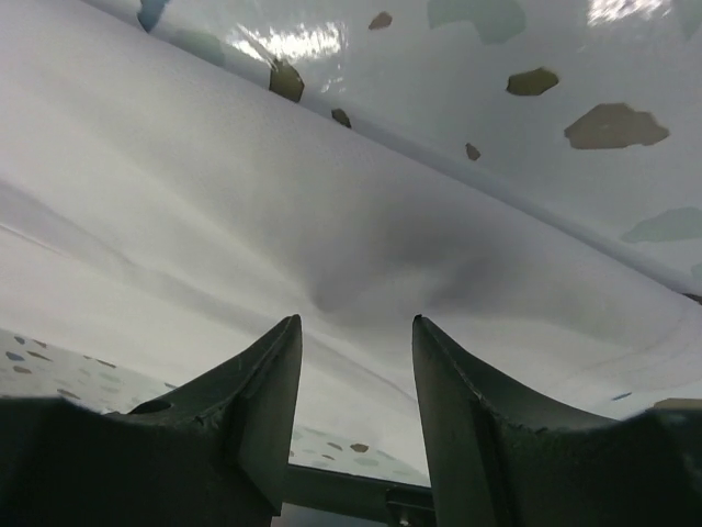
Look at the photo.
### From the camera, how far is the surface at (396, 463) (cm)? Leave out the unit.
30.2

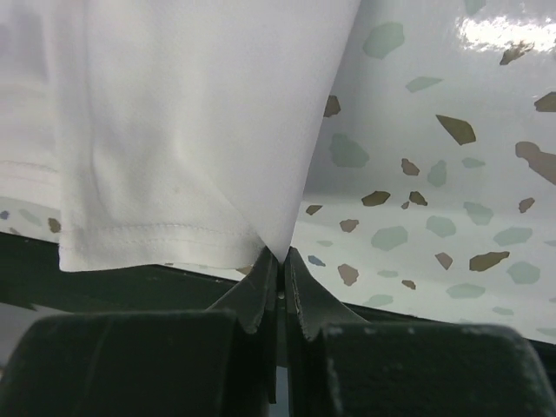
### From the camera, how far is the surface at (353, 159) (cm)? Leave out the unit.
15.3

